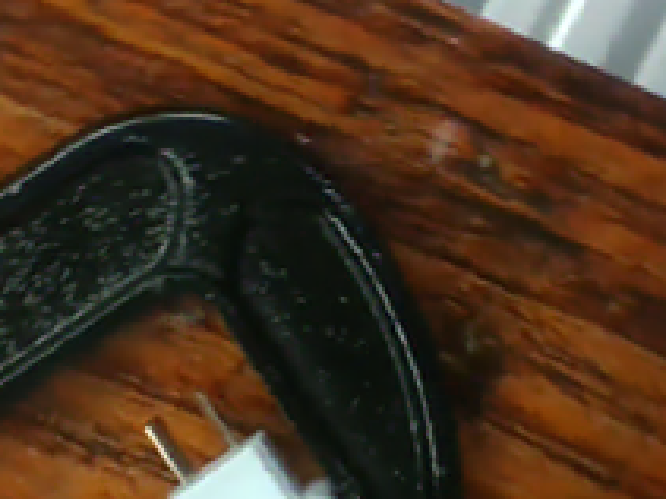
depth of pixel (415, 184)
34.3 cm
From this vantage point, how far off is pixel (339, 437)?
33.2 cm
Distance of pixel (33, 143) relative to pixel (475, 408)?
12.5 cm
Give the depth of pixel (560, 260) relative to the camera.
34.2 cm
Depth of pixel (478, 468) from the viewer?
34.8 cm
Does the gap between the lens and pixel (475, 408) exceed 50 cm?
no
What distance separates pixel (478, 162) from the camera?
34.1 cm
